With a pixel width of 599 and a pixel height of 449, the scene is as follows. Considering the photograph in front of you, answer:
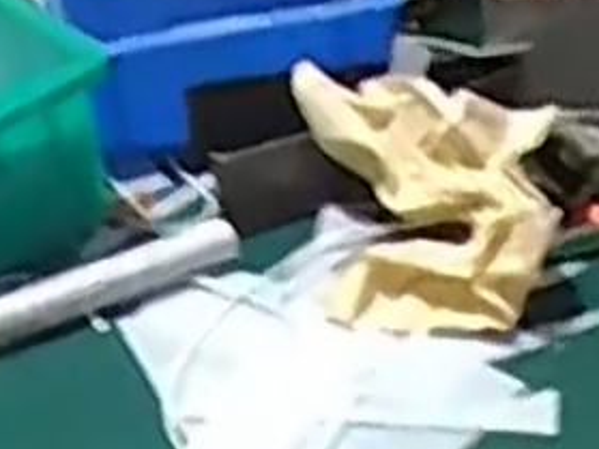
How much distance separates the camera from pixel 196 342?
0.551m

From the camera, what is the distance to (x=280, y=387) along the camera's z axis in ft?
1.730

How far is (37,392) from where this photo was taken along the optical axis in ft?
1.777

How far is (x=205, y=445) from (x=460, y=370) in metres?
0.089

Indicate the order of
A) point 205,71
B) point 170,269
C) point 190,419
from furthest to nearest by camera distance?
point 205,71
point 170,269
point 190,419

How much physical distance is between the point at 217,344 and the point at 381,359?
5.8 centimetres

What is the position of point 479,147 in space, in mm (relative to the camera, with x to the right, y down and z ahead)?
(66, -28, 582)

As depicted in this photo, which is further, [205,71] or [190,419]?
[205,71]

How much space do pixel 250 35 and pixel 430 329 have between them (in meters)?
0.163

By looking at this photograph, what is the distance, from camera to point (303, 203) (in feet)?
1.993

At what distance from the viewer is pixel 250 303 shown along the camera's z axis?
569 millimetres

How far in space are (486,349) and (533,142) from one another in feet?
0.296

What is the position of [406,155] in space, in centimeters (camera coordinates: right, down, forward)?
(4.1, -2.6, 59.8)

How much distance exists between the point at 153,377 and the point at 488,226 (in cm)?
12.6

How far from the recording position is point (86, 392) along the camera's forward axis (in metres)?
0.535

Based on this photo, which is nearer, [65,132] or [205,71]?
[65,132]

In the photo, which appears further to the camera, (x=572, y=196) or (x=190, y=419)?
(x=572, y=196)

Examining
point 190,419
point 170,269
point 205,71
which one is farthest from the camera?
point 205,71

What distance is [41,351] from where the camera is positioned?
556 mm

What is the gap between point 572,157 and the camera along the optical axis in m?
0.581

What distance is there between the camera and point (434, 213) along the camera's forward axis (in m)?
0.579

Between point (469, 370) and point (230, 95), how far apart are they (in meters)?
0.182

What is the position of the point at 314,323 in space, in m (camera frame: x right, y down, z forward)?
(0.005, 0.035, 0.555)
